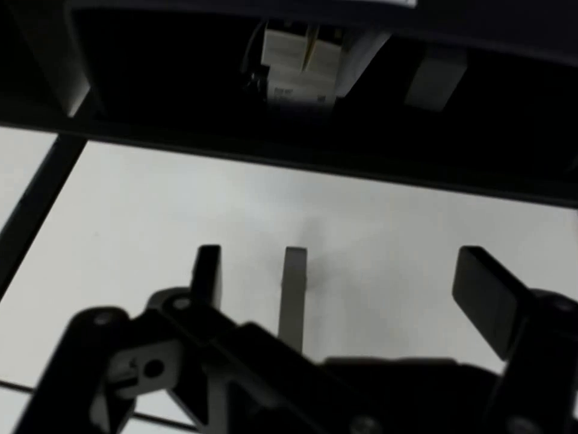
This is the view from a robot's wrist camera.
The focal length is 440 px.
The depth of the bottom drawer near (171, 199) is 294 mm.
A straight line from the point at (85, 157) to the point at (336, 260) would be 194 mm long.
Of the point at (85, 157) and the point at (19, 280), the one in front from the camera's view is the point at (19, 280).
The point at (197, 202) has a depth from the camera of 294 mm.
